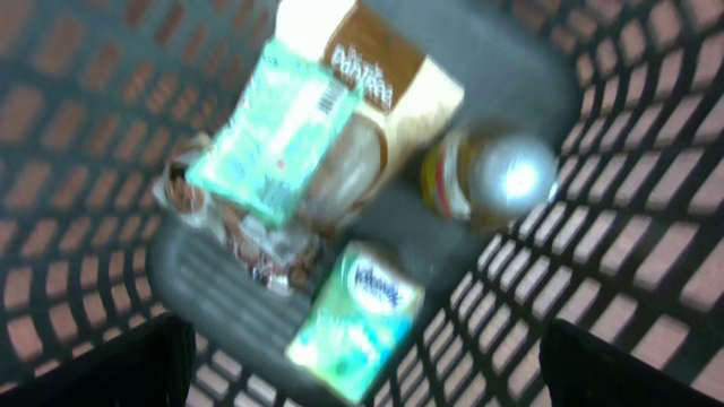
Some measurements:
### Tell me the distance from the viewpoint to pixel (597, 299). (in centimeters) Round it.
about 16cm

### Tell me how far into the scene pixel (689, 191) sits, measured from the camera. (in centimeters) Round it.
about 15cm

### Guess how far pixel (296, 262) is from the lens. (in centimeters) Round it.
about 30cm

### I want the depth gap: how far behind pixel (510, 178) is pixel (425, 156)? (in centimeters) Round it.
about 15cm

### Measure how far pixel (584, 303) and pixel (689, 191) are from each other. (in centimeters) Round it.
about 6cm

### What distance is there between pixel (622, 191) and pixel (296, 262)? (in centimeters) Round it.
about 23cm

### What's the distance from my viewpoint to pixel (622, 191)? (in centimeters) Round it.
about 19cm

